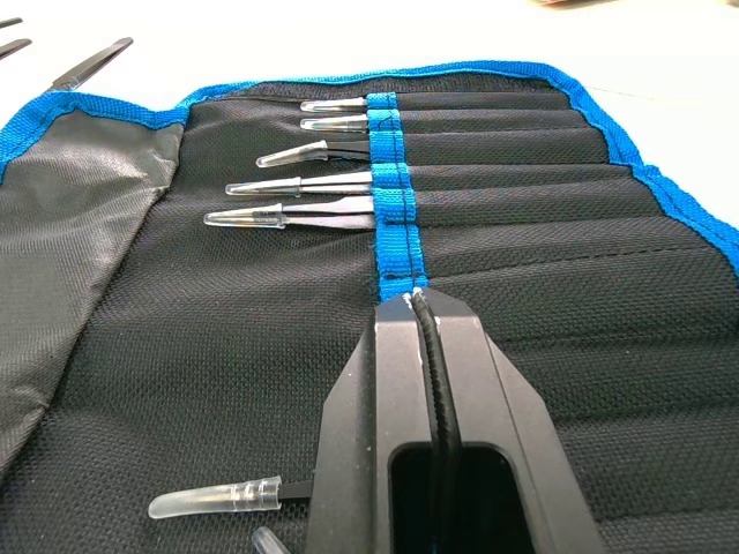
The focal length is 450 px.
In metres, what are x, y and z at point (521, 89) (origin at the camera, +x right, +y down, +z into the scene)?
(0.067, -0.083, 0.202)

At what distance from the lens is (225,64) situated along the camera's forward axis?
258 mm

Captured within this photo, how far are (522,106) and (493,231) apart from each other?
0.080 metres

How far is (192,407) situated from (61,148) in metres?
0.129

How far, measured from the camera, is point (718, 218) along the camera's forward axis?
131mm

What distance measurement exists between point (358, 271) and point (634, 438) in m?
0.079

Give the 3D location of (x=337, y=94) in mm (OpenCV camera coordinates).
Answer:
(-15, -81, 203)

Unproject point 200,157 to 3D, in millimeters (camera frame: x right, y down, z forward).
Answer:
(-65, -45, 172)

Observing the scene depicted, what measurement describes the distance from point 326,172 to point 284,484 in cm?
10.7

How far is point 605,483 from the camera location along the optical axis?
95mm

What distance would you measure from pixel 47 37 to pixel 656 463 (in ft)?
1.365

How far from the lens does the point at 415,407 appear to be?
0.060m

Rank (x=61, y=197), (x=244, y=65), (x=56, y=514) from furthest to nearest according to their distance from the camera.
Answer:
(x=244, y=65) > (x=61, y=197) > (x=56, y=514)

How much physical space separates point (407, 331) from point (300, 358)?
53 mm

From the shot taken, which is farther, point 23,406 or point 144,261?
point 144,261

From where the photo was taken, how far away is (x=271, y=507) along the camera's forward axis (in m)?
0.089

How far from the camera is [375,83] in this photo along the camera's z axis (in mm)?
207

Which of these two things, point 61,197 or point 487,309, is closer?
point 487,309

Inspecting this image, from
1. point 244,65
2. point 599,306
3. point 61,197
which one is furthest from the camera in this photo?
point 244,65

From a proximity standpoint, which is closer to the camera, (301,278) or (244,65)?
(301,278)

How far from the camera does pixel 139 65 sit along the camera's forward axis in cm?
26.5

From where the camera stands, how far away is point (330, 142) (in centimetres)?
17.3

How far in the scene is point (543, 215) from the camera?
0.147 metres
